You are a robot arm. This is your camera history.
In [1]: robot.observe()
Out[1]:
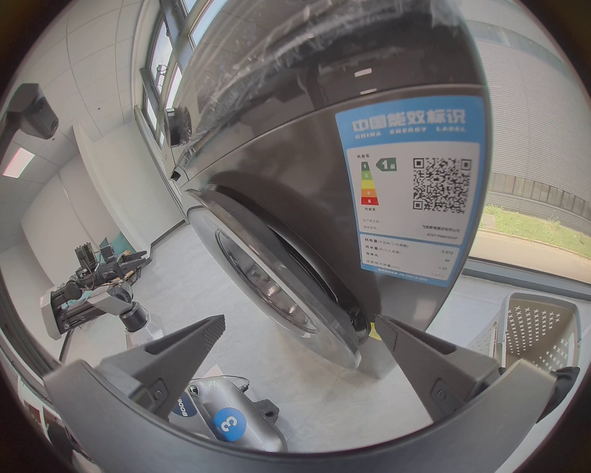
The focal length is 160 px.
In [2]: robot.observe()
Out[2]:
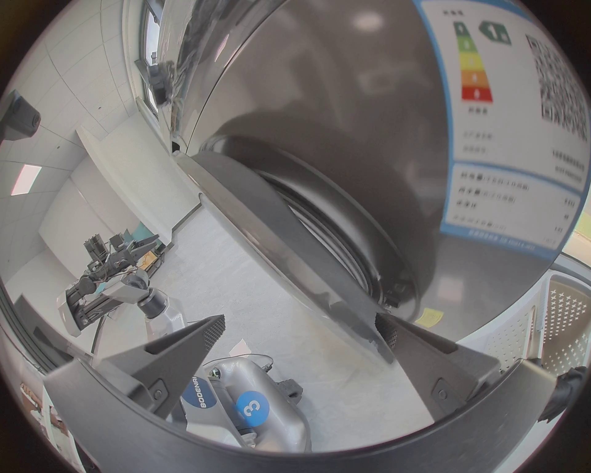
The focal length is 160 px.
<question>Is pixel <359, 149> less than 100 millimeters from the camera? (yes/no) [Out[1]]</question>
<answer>yes</answer>
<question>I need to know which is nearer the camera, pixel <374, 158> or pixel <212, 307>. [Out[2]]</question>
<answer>Pixel <374, 158>, by the look of it.</answer>
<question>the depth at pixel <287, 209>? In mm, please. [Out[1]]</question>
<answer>Around 136 millimeters.</answer>
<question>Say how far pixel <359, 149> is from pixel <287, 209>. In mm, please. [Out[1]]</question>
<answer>Straight line: 79 millimeters.</answer>
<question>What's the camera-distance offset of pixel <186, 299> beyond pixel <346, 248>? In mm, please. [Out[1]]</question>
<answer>My estimate is 995 millimeters.</answer>
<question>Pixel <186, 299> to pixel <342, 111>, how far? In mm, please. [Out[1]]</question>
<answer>~1524 millimeters</answer>
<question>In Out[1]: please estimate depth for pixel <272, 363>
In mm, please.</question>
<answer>The depth is 580 millimeters.</answer>
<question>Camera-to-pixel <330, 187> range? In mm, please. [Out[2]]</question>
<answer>Somewhere near 98 millimeters.</answer>
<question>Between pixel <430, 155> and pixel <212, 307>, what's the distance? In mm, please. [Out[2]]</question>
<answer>~1247 millimeters</answer>
